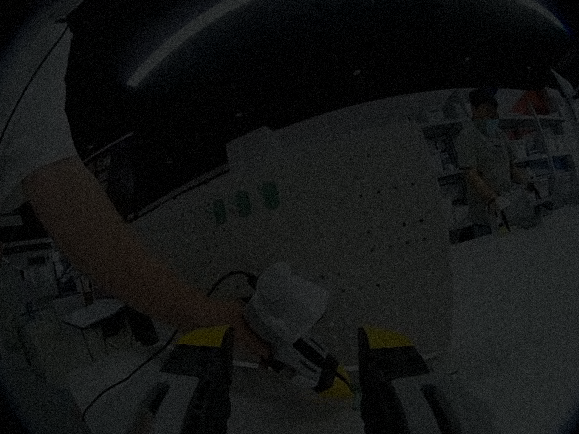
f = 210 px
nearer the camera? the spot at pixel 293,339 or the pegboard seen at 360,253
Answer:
The spot at pixel 293,339
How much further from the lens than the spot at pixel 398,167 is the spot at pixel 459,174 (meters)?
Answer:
1.733 meters
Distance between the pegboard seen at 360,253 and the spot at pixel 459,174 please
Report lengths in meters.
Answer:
2.690 meters
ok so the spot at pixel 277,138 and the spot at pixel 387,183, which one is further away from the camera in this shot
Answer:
The spot at pixel 277,138
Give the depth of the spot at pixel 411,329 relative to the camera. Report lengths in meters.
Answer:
0.255 meters
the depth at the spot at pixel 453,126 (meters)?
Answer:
1.883 meters
